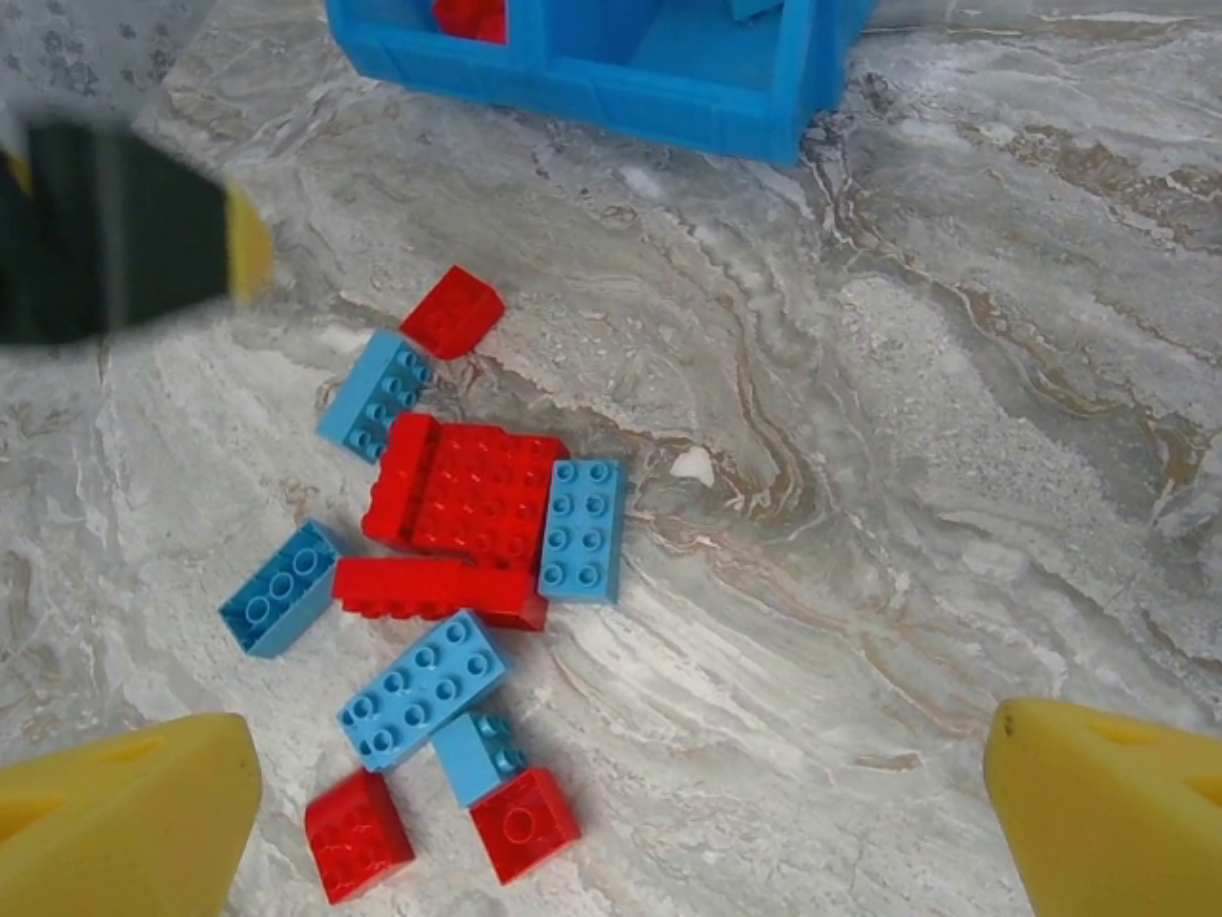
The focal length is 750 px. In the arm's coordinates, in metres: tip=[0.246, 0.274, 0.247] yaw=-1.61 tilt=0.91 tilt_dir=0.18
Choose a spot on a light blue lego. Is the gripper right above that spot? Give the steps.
Light blue lego: at (388, 377)
Where the gripper would land: (778, 784)
Gap right in the picture ≈ -0.174 m
Gap up in the picture ≈ 0.196 m
Picture right, in the arm's axes = (cos(yaw), sin(yaw)) = (cos(-1.61), sin(-1.61)) = (-0.039, -0.999)
Picture up, in the arm's axes = (-sin(yaw), cos(yaw)) = (0.999, -0.039)
Move = gap right * picture right + gap up * picture up = -0.174 * (-0.039, -0.999) + 0.196 * (0.999, -0.039) = (0.203, 0.166) m
New position = tip + move = (0.246, 0.274) + (0.203, 0.166) = (0.449, 0.440) m
Distance to move = sqrt(0.203^2 + 0.166^2) = 0.262 m
Lined up (within 0.02 m)? 0.262 >= 0.02, so no
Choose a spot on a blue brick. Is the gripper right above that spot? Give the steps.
Blue brick: at (451, 667)
Where the gripper would land: (778, 784)
Gap right in the picture ≈ -0.123 m
Gap up in the picture ≈ 0.046 m
Picture right, in the arm's axes = (cos(yaw), sin(yaw)) = (cos(-1.61), sin(-1.61)) = (-0.039, -0.999)
Picture up, in the arm's axes = (-sin(yaw), cos(yaw)) = (0.999, -0.039)
Move = gap right * picture right + gap up * picture up = -0.123 * (-0.039, -0.999) + 0.046 * (0.999, -0.039) = (0.051, 0.121) m
New position = tip + move = (0.246, 0.274) + (0.051, 0.121) = (0.297, 0.395) m
Distance to move = sqrt(0.051^2 + 0.121^2) = 0.131 m
Lined up (within 0.02 m)? 0.131 >= 0.02, so no
